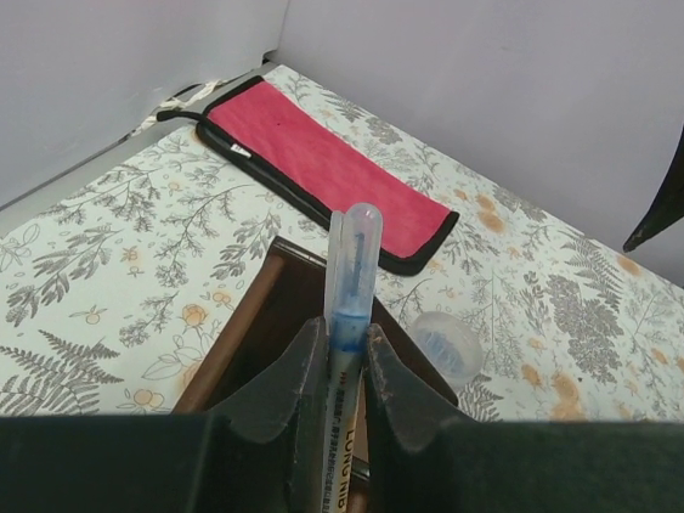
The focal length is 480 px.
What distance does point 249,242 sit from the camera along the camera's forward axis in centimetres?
42.2

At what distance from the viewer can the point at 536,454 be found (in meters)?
0.031

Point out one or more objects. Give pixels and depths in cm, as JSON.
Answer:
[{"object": "dark brown wooden organiser", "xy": [238, 343], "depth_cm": 18.8}]

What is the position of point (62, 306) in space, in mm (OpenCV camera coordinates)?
(-185, 33, 314)

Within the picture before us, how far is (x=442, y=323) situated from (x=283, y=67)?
482mm

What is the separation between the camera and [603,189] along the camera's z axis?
69.5cm

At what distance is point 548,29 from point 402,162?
250mm

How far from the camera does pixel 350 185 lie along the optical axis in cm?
53.4

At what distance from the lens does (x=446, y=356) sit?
356 millimetres

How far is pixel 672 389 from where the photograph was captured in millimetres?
508

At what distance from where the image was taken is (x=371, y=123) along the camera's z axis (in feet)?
2.225

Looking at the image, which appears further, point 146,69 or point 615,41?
point 615,41

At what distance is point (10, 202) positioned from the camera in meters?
0.376

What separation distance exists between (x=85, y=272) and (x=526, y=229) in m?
0.525

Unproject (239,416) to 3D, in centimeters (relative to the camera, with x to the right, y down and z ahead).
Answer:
(-1.6, 2.6, 7.6)

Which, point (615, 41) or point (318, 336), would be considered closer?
point (318, 336)

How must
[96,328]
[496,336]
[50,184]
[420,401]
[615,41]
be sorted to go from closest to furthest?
[420,401] < [96,328] < [50,184] < [496,336] < [615,41]

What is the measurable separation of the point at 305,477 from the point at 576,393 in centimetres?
43.7
